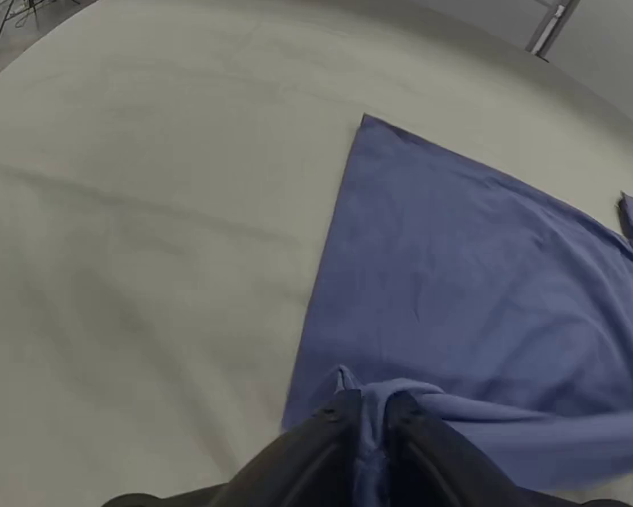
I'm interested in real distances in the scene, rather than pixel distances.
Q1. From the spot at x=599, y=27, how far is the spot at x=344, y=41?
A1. Around 1124 mm

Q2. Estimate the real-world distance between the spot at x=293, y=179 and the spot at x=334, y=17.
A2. Around 421 mm

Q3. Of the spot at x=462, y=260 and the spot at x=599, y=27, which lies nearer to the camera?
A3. The spot at x=462, y=260

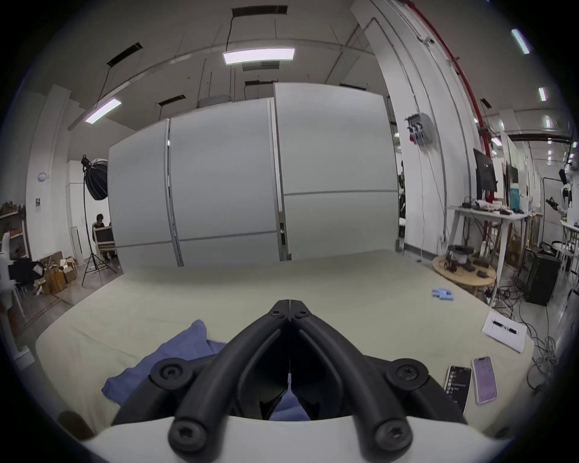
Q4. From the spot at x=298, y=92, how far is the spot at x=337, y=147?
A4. Around 635 mm

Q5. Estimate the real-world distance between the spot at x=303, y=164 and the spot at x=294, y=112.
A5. Around 489 mm

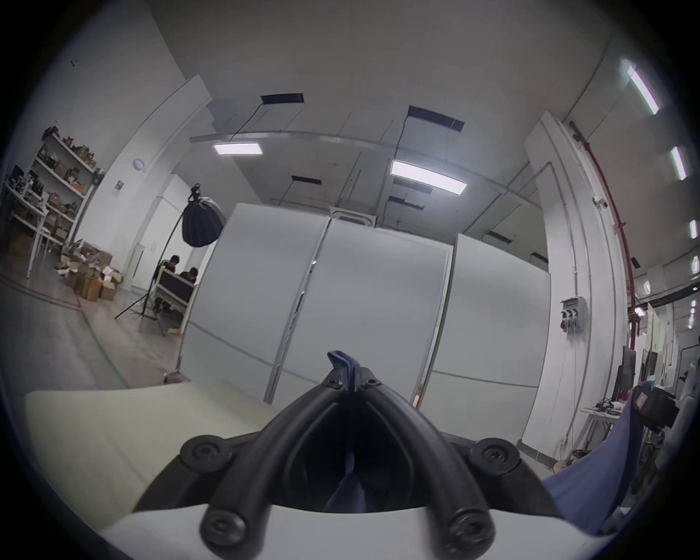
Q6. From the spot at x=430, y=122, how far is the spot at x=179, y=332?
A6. Around 6171 mm

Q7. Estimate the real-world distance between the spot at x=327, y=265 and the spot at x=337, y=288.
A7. Around 191 mm

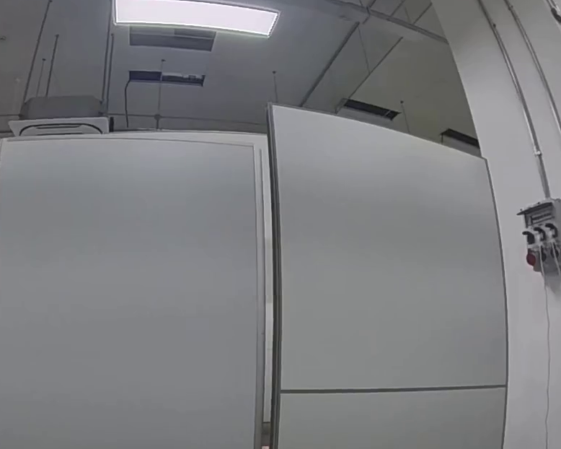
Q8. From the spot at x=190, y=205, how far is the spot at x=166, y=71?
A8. Around 5784 mm

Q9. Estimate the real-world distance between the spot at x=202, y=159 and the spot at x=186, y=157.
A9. Around 61 mm

